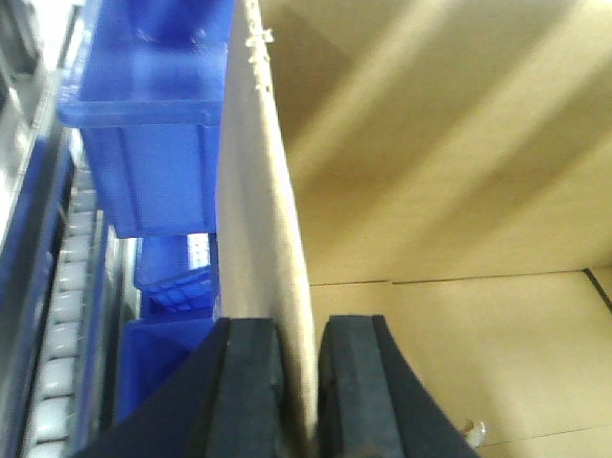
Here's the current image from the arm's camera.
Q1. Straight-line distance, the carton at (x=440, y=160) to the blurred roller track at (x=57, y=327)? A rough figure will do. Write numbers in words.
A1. Thirty-nine centimetres

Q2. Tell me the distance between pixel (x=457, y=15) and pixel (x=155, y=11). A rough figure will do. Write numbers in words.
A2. Sixty-six centimetres

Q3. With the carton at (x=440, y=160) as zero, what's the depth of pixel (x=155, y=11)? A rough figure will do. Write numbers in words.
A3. Forty-seven centimetres

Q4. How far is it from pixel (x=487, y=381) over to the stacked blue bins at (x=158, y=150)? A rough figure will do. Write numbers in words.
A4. Thirty-three centimetres

